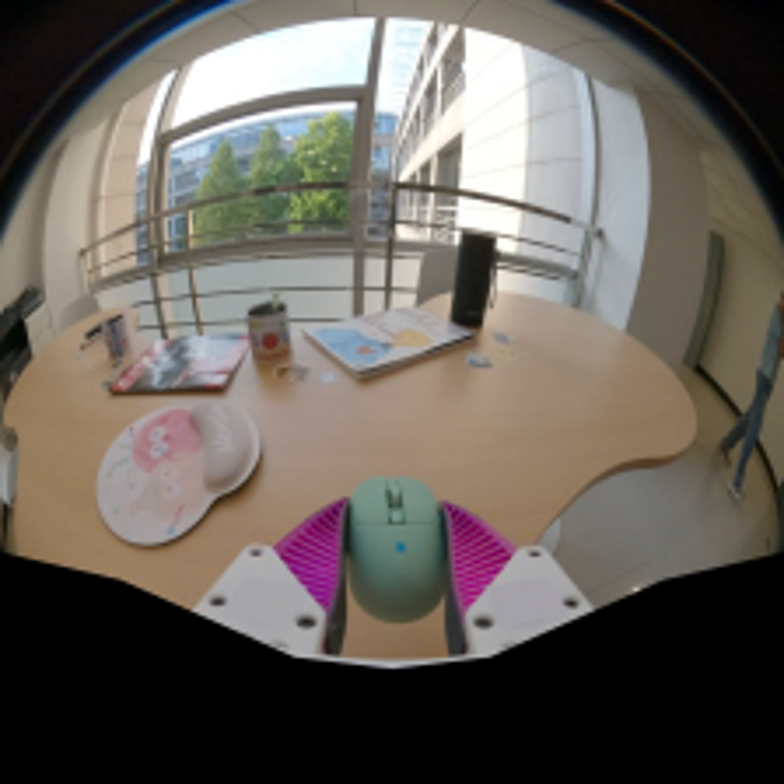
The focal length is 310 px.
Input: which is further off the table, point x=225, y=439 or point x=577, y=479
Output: point x=225, y=439
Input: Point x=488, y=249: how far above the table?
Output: 18.2 centimeters
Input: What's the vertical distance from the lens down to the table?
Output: 25.1 centimeters
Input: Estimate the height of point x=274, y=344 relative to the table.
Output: 3.4 centimeters
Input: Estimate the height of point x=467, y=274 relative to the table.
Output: 12.1 centimeters
